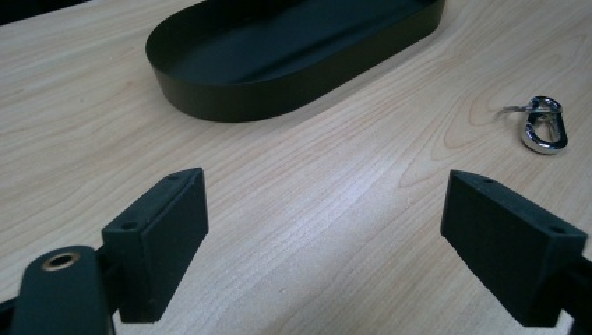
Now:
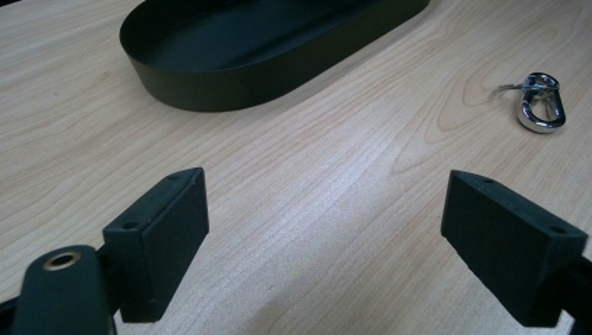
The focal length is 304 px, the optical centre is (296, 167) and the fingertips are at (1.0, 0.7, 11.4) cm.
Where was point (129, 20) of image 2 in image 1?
[155, 32]
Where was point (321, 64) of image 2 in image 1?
[334, 81]
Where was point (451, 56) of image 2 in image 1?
[458, 77]
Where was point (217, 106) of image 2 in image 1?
[233, 117]
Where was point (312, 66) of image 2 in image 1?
[325, 82]
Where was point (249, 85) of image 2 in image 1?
[264, 99]
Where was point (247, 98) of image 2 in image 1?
[262, 110]
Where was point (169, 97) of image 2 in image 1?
[188, 106]
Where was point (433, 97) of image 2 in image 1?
[440, 115]
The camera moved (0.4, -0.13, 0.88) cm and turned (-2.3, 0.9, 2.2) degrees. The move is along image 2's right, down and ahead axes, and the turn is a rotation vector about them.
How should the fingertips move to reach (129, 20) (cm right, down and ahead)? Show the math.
Match in image 1: (155, 32)
Lens distortion: small
Without the rotation = (155, 32) rotated by (2.3, -0.9, -2.2) degrees = (141, 22)
Disparity in x = 141 - 129 = 12 px
Pixels from centre = 141 - 296 = -155 px
Depth = (focal length * move right - pixels from centre * move ahead) / disparity = (304 * 0.4 - (-155) * 0.88) / 12 = (121.6 - (-136.4)) / 12 = 258 / 12 = 21.5 cm
Right of the camera: about -12.0 cm
Down from the camera: about -10.6 cm
From the fingertips = (right, down, depth) - fingertips = (-12.0, -10.6, 21.5) - (1.0, 0.7, 11.4) = (-13.0, -11.3, 10.1) cm
Between the fingers? no
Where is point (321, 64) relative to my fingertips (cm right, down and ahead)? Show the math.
Match in image 1: (334, 81)
Lens distortion: small
Without the rotation = (334, 81) rotated by (2.3, -0.9, -2.2) degrees = (326, 67)
Disparity in x = 326 - 321 = 5 px, too small to triangulate
Estimated depth: about 21.5 cm
Right of the camera = (x - centre x) * depth / focal length = (321 - 296) * 21.5 / 304 = 1.8 cm
Down from the camera = (y - centre y) * depth / focal length = (64 - 167) * 21.5 / 304 = -7.3 cm
From the fingertips = (right, down, depth) - fingertips = (1.8, -7.3, 21.5) - (1.0, 0.7, 11.4) = (0.8, -8.0, 10.1) cm
Between the fingers? no
